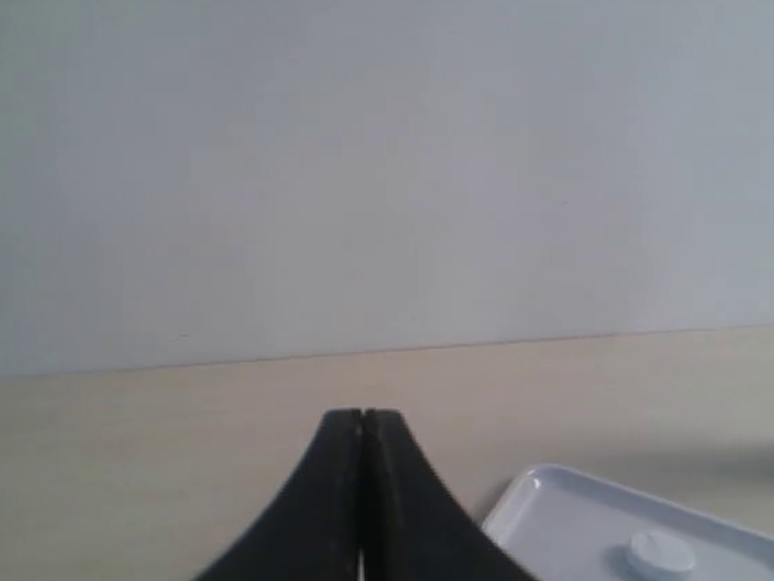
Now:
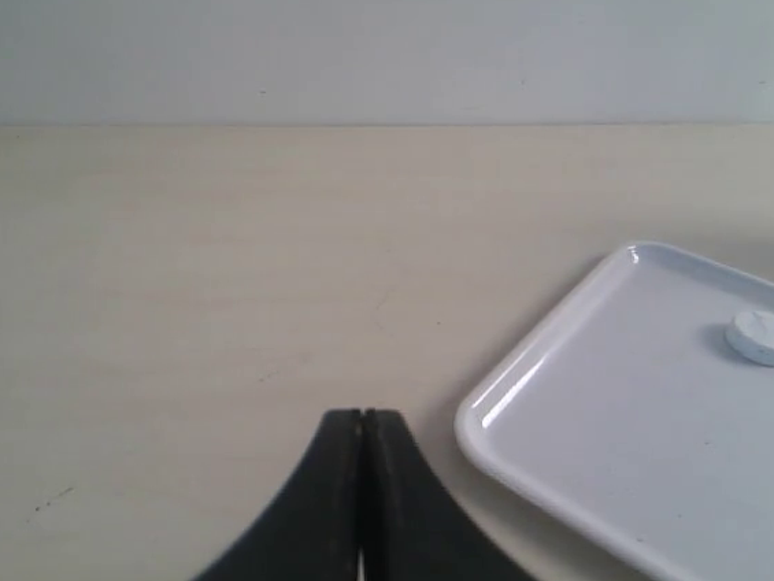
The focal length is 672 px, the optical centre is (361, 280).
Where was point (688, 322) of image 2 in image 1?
[591, 546]
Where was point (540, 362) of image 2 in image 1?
out of view
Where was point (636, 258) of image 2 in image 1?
[537, 483]
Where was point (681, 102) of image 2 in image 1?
[564, 323]
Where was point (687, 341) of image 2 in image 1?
[592, 567]
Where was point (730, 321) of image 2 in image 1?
[628, 543]
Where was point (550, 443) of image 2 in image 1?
out of view
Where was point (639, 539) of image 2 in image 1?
out of view
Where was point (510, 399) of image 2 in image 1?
out of view
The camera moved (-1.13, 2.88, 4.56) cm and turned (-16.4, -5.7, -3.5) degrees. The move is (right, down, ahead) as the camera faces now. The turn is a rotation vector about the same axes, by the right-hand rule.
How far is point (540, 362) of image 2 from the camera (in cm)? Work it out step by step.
Same point in image 1: out of view, so can't triangulate
Estimated depth ~ 39.2 cm
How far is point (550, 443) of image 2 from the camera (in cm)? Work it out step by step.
Same point in image 1: out of view, so can't triangulate
Estimated depth ~ 34.4 cm
